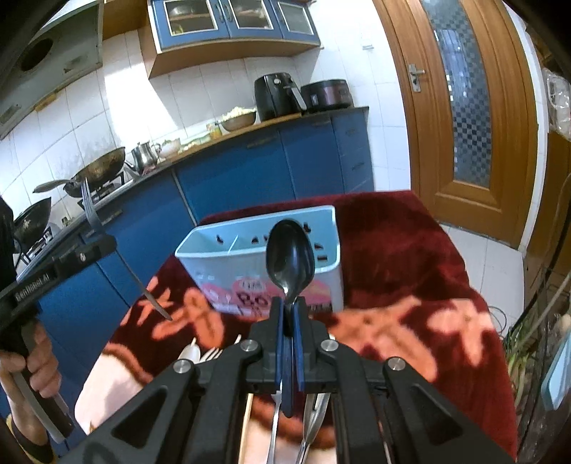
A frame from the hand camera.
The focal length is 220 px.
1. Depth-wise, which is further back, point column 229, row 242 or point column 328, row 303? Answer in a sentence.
Between point column 229, row 242 and point column 328, row 303, the object deeper in the scene is point column 229, row 242.
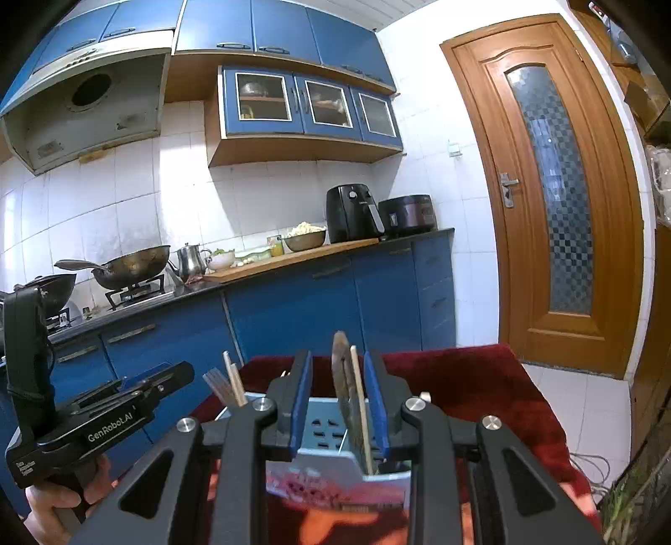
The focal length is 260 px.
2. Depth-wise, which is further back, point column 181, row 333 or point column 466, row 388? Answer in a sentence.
Between point column 181, row 333 and point column 466, row 388, the object deeper in the scene is point column 181, row 333.
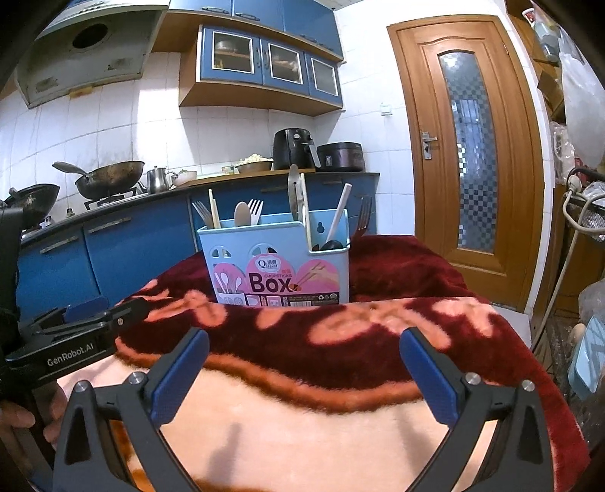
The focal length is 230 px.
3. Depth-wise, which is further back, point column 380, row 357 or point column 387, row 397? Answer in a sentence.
Between point column 380, row 357 and point column 387, row 397, the object deeper in the scene is point column 380, row 357.
